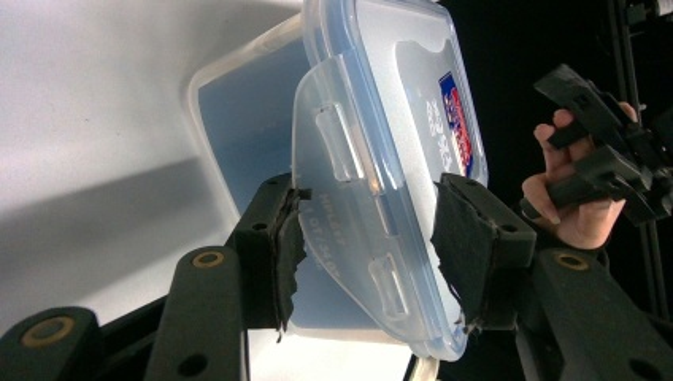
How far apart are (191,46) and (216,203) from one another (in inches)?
2.41

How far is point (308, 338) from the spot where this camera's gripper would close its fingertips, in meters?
0.08

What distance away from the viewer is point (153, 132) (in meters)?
0.11

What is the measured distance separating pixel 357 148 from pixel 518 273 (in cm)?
4.3

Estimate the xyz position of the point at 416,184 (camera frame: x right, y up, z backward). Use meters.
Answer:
(0.023, 0.002, -0.100)

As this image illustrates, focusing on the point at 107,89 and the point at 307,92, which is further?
the point at 107,89

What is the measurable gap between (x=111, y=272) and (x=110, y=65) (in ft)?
0.20

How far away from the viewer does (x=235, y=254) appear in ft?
0.23

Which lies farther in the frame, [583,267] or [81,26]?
[81,26]

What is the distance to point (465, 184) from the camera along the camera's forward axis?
0.09 metres

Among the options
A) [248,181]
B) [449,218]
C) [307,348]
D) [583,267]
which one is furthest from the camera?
[307,348]

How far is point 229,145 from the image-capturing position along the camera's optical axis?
0.347 ft

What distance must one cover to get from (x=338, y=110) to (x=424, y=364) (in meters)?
0.31

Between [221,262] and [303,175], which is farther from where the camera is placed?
[303,175]

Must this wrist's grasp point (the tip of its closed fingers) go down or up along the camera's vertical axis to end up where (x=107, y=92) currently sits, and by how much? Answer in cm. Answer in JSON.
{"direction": "up", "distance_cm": 3.0}

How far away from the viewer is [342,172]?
0.270ft

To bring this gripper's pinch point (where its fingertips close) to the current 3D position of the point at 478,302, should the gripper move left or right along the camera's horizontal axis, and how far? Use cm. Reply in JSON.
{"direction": "right", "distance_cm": 2.1}

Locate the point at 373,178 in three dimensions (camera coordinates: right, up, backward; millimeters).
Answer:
(9, 3, -80)

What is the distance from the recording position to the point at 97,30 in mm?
99

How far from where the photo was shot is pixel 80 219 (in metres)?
0.09

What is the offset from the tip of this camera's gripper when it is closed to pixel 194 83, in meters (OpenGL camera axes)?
(-0.059, 0.039, -0.007)

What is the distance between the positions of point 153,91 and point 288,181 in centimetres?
5.8

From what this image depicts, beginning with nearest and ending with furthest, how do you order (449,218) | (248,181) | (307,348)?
(449,218)
(248,181)
(307,348)

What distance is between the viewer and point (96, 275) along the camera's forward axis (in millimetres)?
88

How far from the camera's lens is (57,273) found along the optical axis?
3.19 inches

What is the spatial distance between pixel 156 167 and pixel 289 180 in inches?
1.81

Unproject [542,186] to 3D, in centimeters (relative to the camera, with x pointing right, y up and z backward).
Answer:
(19.1, 0.4, -31.9)
